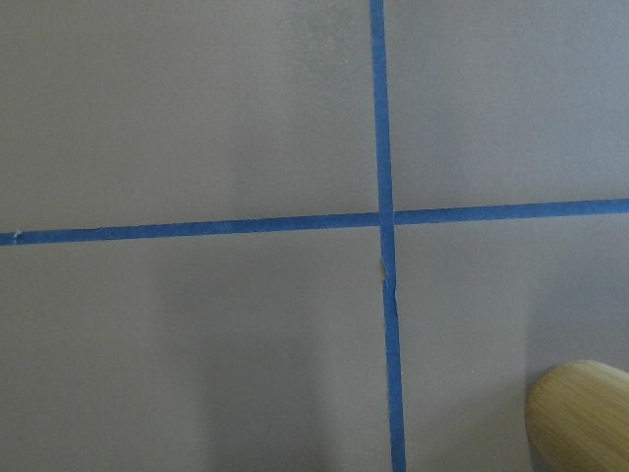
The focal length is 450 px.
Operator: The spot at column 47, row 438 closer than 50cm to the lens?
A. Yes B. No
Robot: A
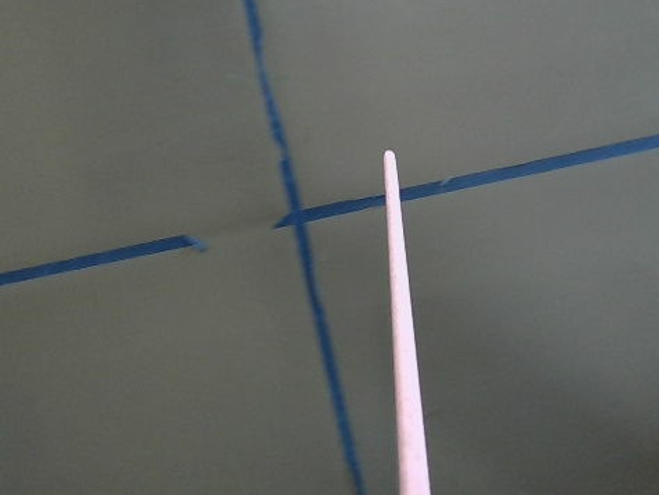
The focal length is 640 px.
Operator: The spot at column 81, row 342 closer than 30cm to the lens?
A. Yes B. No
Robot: B
